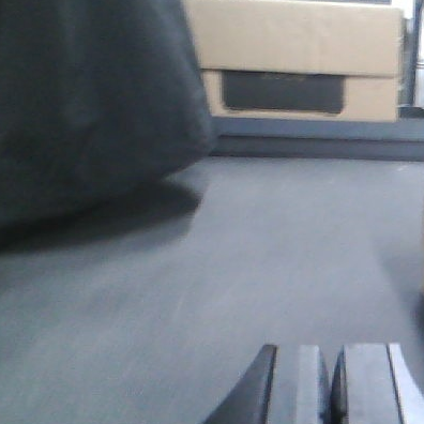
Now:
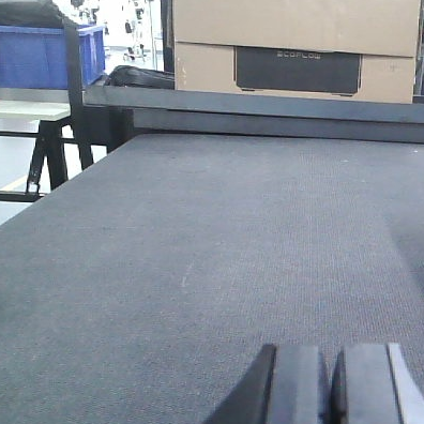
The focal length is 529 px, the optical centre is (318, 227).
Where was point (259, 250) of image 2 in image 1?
[250, 278]
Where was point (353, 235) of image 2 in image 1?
[341, 259]
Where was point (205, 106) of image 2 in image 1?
hidden
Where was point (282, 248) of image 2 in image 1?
[272, 276]
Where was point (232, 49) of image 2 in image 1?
[219, 73]
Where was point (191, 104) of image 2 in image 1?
hidden
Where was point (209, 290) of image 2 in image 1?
[202, 322]
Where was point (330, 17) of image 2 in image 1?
[314, 39]
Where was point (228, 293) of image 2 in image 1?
[221, 325]
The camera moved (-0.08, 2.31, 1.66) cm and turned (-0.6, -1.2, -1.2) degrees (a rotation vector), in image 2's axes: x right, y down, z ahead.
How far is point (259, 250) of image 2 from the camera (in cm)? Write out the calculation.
In image 1: (250, 278)
Lens distortion: small
Without the rotation = (250, 278) rotated by (0.6, 1.2, 1.2) degrees = (260, 271)
Parallax in y = 271 - 250 = 21 px
Pixels from centre = 271 - 227 = 44 px
Depth = (focal length * move down - pixels from centre * move ahead) / parallax = (529 * 2.31 - 44 * 1.66) / 21 = (1221.99 - 73.04) / 21 = 1148.95 / 21 = 54.7 cm
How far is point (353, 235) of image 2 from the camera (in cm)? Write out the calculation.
In image 1: (341, 259)
Lens distortion: small
Without the rotation = (341, 259) rotated by (0.6, 1.2, 1.2) degrees = (351, 254)
Parallax in y = 254 - 235 = 19 px
Pixels from centre = 254 - 227 = 27 px
Depth = (focal length * move down - pixels from centre * move ahead) / parallax = (529 * 2.31 - 27 * 1.66) / 19 = (1221.99 - 44.82) / 19 = 1177.17 / 19 = 62.0 cm
